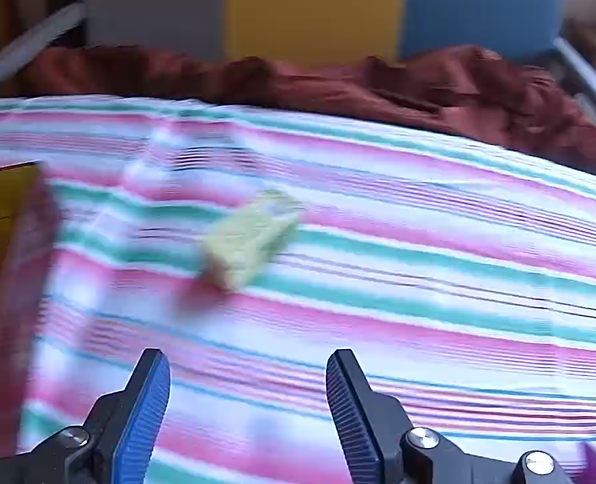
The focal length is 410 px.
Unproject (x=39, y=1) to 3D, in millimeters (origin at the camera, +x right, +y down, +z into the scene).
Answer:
(-863, -854, 1029)

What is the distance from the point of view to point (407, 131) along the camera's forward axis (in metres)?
0.400

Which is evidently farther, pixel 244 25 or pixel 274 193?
pixel 244 25

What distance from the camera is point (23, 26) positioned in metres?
1.093

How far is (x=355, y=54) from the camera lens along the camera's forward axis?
827mm

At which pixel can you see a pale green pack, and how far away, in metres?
[249,236], 0.253 metres

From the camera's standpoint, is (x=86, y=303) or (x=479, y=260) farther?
(x=479, y=260)

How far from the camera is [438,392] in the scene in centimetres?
22.6

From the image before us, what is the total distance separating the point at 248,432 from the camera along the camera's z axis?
0.202 m

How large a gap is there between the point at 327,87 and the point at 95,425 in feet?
1.332

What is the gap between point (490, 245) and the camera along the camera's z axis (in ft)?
1.009

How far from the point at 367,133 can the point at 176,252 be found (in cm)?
22.3

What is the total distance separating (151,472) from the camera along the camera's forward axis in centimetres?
17.9

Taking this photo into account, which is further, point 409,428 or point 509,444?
point 509,444

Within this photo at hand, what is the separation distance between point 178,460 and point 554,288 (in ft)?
0.974

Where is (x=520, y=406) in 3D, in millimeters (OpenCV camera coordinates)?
(146, 103, 221)

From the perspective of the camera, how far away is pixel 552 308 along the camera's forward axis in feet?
0.889

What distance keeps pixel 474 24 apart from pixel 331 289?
0.774 meters
